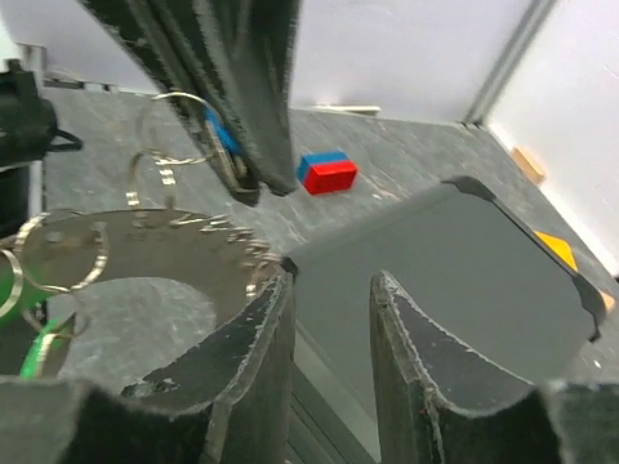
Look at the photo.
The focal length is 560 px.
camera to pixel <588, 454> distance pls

Estimated at 31 mm.

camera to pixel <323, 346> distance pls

Estimated at 383 mm.

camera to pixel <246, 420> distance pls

Estimated at 71 mm.

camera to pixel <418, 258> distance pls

Estimated at 480 mm.

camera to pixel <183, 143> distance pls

Estimated at 667 mm.

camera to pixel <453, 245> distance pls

Estimated at 510 mm.

